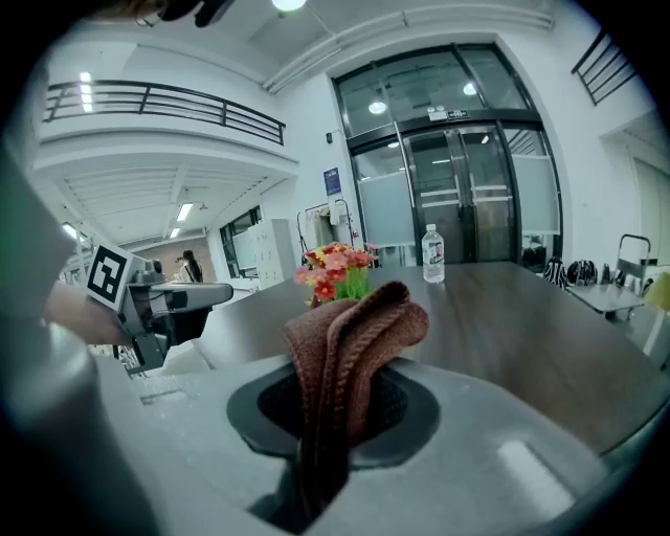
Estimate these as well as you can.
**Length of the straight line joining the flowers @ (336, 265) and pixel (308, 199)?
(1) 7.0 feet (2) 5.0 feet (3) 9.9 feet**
(3)

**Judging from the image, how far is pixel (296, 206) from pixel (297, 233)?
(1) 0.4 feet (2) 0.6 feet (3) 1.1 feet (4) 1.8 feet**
(4)

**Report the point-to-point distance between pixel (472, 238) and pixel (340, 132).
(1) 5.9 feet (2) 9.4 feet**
(2)

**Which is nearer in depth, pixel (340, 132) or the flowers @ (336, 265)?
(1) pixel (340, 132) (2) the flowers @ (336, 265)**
(2)

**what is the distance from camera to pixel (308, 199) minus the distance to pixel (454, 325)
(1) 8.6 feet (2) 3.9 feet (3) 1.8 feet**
(1)

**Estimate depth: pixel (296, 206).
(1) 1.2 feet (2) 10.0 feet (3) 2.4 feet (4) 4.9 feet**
(2)

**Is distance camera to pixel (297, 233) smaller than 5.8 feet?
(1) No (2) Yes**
(1)

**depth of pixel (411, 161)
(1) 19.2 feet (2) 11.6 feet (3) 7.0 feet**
(3)

